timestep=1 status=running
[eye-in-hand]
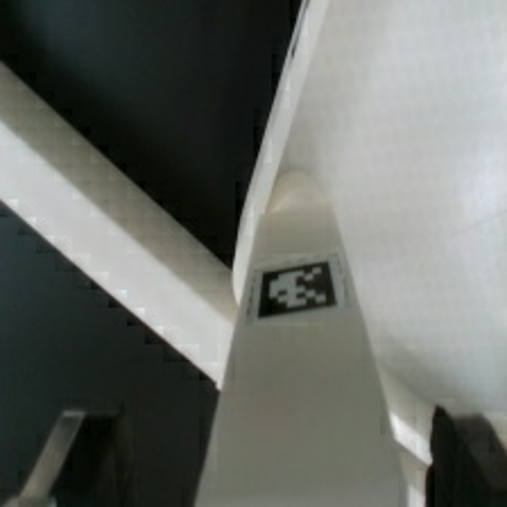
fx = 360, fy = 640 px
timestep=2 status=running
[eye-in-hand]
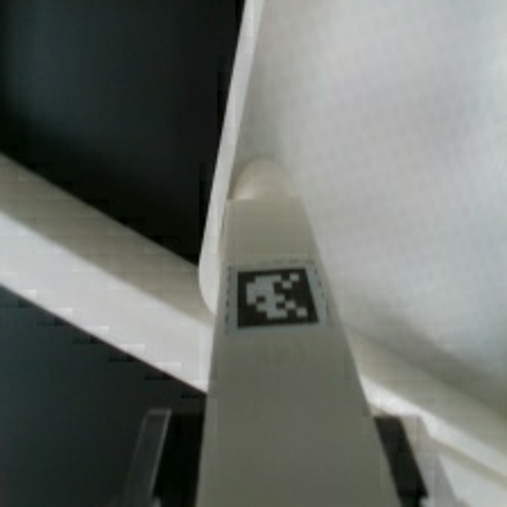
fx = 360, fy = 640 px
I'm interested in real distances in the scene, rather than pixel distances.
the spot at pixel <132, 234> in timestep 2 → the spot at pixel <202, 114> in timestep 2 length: 2.0 in
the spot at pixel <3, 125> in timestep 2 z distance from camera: 7.0 in
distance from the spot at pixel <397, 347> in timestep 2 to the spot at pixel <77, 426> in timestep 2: 7.4 in
